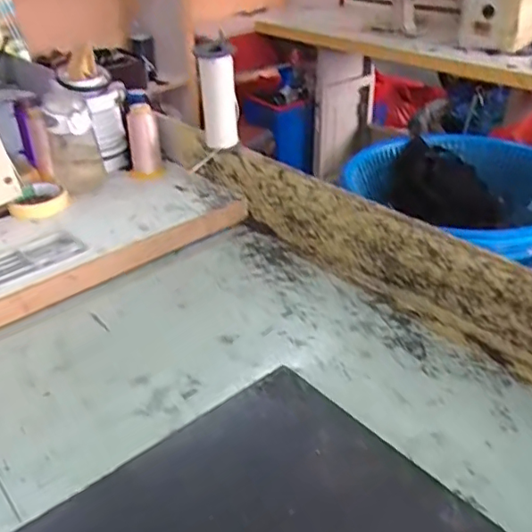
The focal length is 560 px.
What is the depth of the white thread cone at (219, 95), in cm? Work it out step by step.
Edges: (212, 41), (223, 149)
Real size ~ 15.3 cm
Apparent size = sqrt((223 - 212)**2 + (149 - 41)**2) = 109 px
Distance from the camera = focal length * real size / apparent size = 560 * 15.3 / 109 = 78.6 cm
